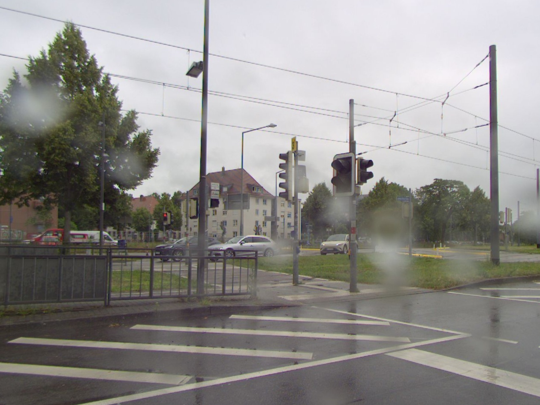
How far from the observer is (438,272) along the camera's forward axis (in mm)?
11779

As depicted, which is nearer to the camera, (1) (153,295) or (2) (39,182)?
(1) (153,295)

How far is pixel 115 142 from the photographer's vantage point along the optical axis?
30229 mm

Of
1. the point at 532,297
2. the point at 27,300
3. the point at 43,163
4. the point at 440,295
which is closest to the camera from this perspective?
the point at 27,300

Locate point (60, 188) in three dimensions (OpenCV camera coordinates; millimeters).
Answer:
(-13668, -875, 28154)

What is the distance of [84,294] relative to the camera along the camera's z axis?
275 inches

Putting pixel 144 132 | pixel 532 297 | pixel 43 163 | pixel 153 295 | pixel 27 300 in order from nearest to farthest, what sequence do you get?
pixel 27 300
pixel 153 295
pixel 532 297
pixel 43 163
pixel 144 132

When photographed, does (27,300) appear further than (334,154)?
No

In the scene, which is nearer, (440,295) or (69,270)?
(69,270)

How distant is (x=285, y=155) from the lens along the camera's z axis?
1222 cm

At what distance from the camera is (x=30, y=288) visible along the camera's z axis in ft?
21.6

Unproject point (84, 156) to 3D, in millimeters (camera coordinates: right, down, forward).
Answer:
(-11837, -2796, 27544)

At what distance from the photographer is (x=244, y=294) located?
848cm

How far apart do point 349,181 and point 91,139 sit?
22485 mm

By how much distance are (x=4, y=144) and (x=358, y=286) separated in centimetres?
2743

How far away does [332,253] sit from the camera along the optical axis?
24292 millimetres

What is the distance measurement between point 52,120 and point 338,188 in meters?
20.5

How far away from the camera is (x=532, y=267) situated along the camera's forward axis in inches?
503

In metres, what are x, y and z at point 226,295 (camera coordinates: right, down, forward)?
(-0.86, 1.79, 8.37)

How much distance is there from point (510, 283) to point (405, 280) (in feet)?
8.54

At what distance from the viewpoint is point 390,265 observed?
1698 cm

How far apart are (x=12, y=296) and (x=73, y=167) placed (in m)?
25.0

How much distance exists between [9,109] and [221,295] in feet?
82.8
